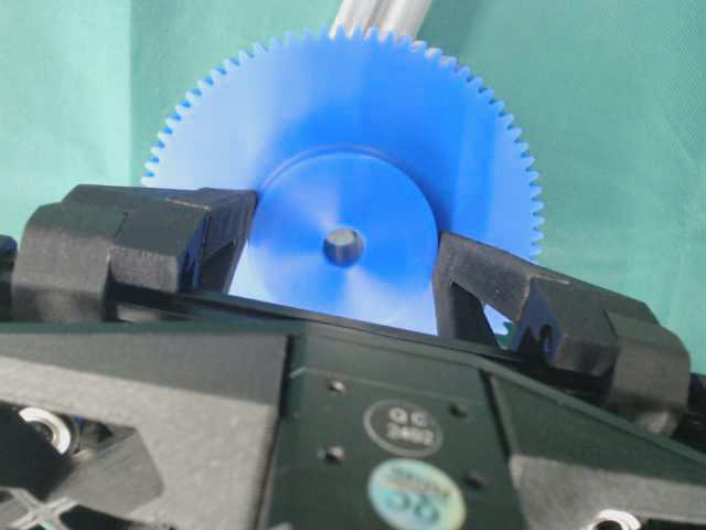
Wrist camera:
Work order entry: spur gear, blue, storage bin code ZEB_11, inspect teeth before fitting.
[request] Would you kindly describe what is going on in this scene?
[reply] A black two-fingered gripper is positioned around the raised hub of a blue toothed gear. The background is a plain green surface, and part of a silvery object shows at the top edge. Two round QC stickers are visible on the gripper's body.
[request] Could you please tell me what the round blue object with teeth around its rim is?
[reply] It is a gear with a hole in its center.
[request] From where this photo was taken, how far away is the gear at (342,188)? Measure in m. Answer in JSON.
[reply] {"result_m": 0.172}
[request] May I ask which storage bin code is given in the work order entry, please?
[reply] ZEB_11
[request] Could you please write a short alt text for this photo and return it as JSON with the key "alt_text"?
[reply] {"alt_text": "A black robotic gripper holding a blue gear by its hub above a green surface"}
